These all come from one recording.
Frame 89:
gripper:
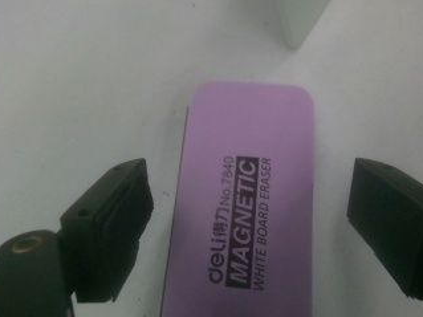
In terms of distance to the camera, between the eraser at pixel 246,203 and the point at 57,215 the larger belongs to the point at 57,215.
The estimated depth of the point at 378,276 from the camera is 126 millimeters.
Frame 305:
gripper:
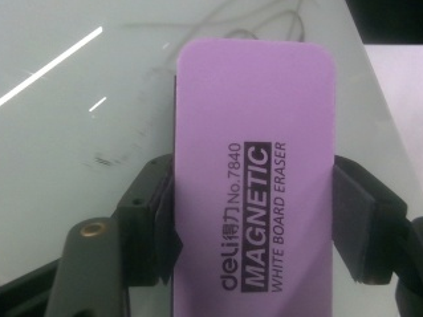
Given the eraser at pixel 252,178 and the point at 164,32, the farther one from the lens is the point at 164,32.
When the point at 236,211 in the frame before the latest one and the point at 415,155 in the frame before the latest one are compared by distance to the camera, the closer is the point at 236,211 in the frame before the latest one.
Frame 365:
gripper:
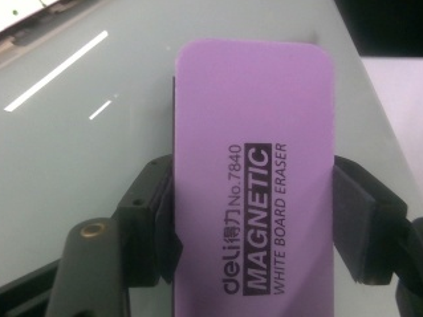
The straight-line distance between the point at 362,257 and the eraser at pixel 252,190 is 32 millimeters.
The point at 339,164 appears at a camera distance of 82 millimeters.
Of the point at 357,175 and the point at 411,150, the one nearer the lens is the point at 357,175.
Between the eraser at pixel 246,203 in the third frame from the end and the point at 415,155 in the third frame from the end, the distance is 93 millimeters.
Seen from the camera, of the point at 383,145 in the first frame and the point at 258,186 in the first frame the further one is the point at 383,145 in the first frame.
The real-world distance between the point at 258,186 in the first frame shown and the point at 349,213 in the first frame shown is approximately 33 millimeters.
